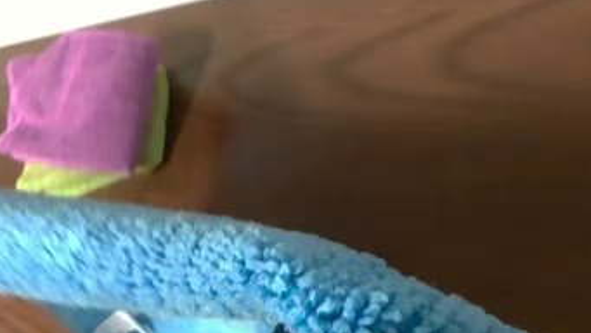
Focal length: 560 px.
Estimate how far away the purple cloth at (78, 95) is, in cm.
48.7
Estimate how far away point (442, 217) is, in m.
0.33
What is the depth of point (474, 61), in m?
0.37
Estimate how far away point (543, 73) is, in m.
0.34
